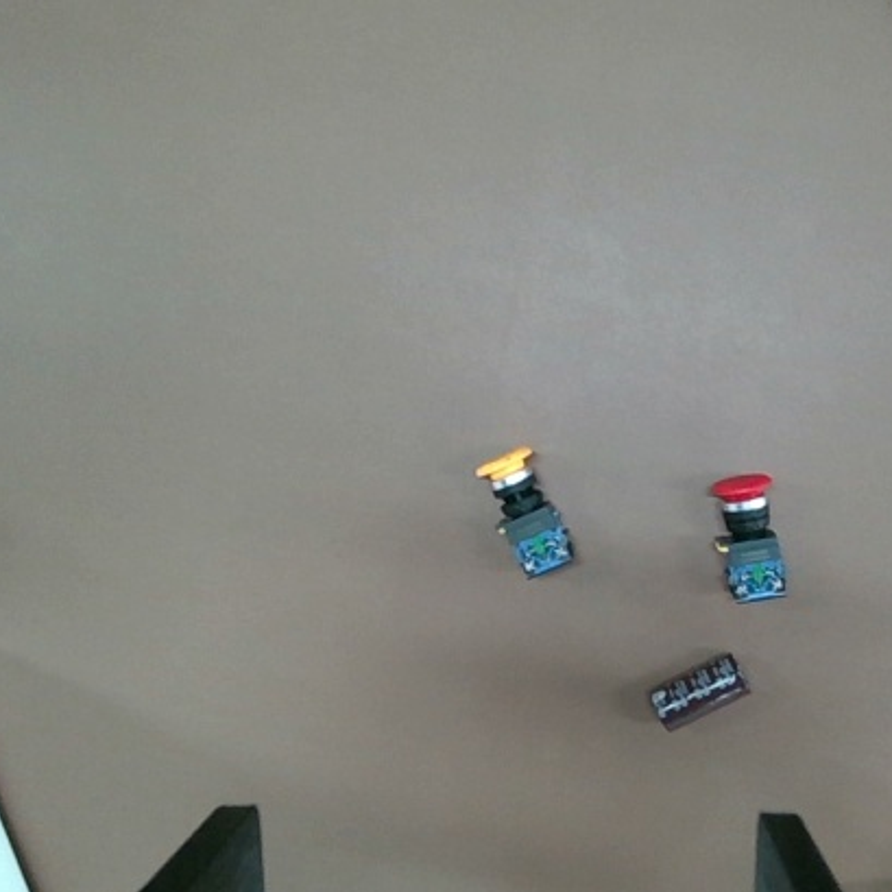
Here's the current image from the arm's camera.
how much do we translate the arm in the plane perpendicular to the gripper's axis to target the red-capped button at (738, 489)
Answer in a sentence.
The offset is 12 cm to the right and 4 cm up.
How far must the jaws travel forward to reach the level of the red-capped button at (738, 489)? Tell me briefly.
About 38 cm, forward only.
